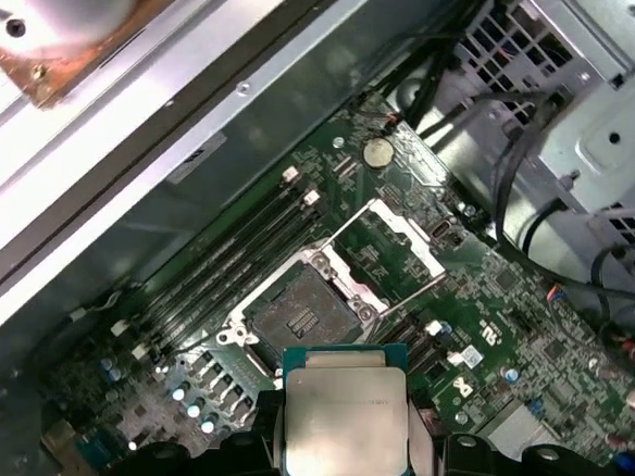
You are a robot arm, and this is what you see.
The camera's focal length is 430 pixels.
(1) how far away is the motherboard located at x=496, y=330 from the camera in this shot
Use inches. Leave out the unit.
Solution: 11.5
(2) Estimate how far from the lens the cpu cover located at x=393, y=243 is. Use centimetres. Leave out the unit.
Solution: 29.3
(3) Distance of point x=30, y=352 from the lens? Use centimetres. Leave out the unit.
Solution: 23.2
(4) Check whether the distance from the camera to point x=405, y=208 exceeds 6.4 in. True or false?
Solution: true
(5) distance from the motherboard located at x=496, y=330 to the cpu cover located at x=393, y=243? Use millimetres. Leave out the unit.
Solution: 92
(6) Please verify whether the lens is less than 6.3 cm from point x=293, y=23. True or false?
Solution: false
